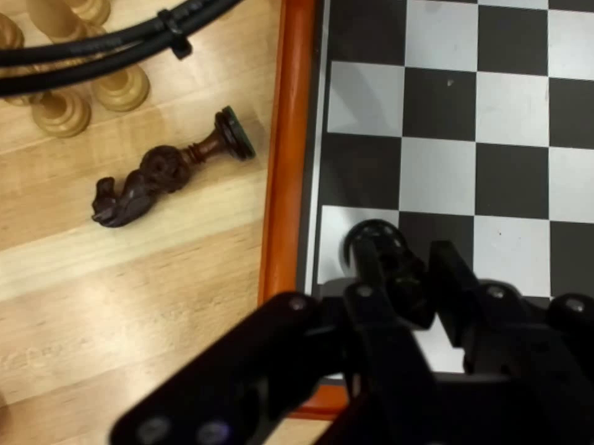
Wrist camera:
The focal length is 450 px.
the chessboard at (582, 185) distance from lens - 23.2 centimetres
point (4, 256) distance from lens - 25.7 centimetres
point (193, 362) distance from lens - 9.7 centimetres
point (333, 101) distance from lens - 24.2 centimetres
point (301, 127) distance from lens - 24.2 centimetres
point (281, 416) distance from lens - 11.0 centimetres
